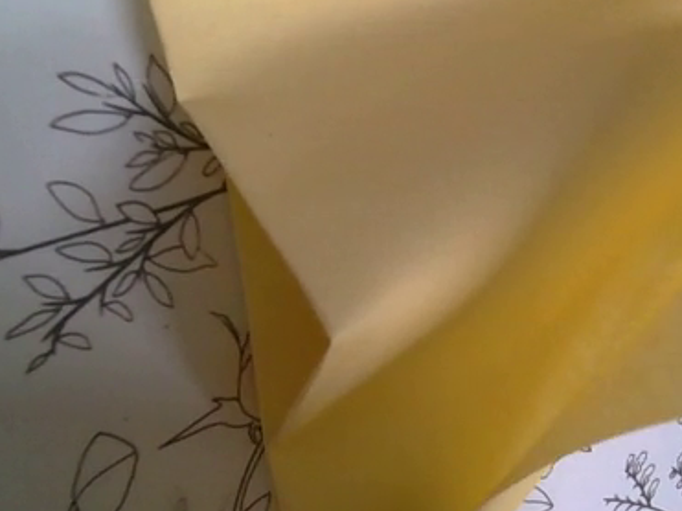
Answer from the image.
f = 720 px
Relative to the camera, the creased pale-yellow sheet at 570,289 sits at a depth of 10.0 cm.
Relative to the camera, the surface at 45,160 sits at a depth of 6.9 cm.
Relative to the camera, the surface at 17,333 sits at a depth of 6.9 cm.
